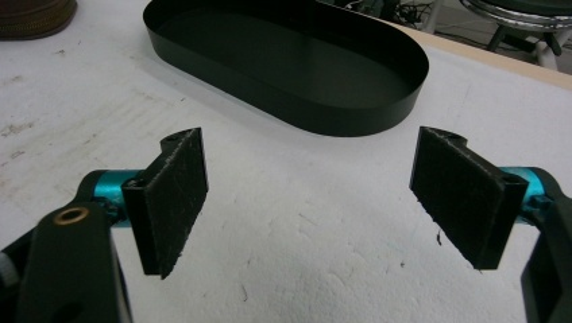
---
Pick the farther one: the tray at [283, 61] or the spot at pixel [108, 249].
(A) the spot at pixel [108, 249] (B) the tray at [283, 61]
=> B
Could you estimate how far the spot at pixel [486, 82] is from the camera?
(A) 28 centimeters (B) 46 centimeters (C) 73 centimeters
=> A
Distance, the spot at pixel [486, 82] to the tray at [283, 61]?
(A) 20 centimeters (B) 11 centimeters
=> A
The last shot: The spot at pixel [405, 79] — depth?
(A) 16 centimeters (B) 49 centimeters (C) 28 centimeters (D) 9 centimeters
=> C
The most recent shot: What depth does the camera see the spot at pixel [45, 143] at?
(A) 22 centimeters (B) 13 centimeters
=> A
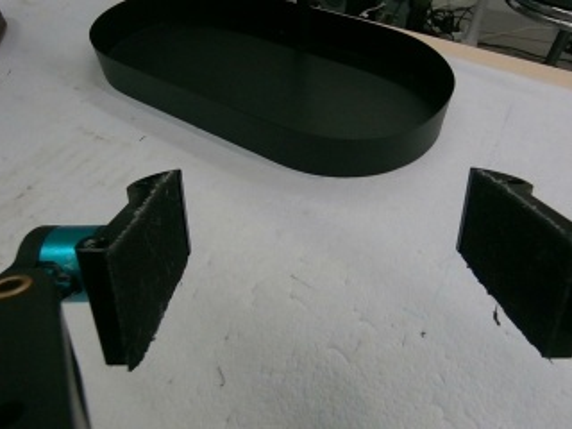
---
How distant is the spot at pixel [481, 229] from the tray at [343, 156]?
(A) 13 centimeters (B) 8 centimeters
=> A
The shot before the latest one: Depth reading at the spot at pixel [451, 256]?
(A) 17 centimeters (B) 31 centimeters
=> A
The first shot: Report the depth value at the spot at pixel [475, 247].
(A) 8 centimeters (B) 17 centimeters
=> A
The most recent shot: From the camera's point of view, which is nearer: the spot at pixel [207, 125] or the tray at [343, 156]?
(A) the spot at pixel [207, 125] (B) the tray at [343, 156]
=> B
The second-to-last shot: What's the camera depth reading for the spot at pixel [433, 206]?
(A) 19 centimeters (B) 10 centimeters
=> B
